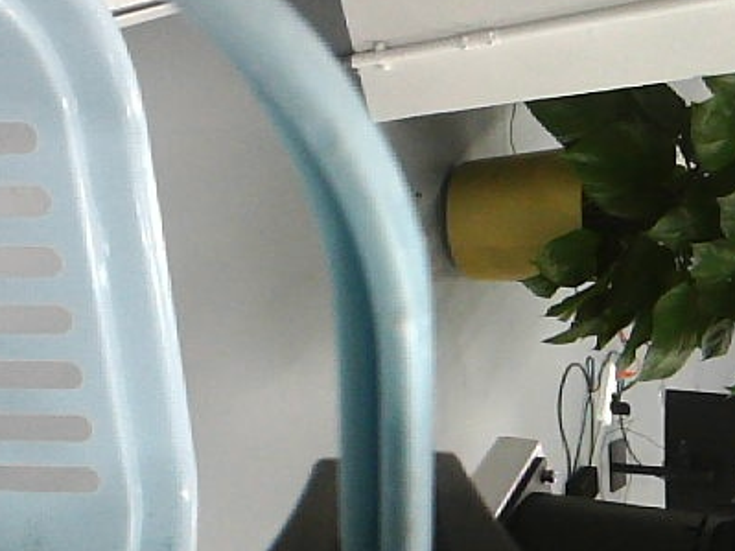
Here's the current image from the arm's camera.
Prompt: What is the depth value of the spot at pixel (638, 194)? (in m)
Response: I'd say 1.417 meters.

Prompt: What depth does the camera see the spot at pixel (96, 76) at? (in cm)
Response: About 22.5 centimeters.

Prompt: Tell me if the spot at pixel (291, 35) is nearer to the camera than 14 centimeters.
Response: Yes.

